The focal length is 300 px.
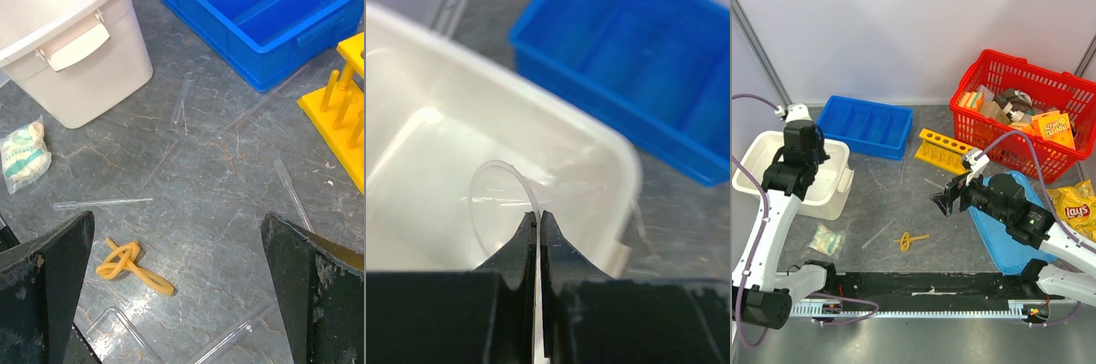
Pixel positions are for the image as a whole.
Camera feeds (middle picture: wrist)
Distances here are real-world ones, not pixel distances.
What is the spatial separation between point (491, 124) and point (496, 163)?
0.202 feet

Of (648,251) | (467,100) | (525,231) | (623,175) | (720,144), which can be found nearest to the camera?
(525,231)

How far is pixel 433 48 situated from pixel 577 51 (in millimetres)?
258

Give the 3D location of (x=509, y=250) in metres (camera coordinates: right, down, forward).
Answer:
(-0.013, 0.022, 0.097)

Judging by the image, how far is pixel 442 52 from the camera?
271mm

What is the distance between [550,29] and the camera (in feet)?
1.505

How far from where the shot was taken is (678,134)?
0.357m

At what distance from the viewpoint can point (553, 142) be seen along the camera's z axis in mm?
315

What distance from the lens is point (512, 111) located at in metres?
0.306

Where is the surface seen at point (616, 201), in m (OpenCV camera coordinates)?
(0.056, 0.016, 0.248)

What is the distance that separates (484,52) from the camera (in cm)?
46.5

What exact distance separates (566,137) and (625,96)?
21.0cm

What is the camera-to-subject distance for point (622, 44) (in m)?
0.468

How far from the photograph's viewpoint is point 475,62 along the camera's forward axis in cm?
26.5

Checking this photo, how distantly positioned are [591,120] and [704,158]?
0.597ft

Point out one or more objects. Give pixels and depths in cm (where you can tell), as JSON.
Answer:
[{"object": "blue divided tray", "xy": [661, 84], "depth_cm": 45.7}, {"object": "thin clear tube", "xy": [518, 174]}]

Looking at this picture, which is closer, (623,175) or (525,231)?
(525,231)

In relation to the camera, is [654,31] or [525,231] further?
[654,31]
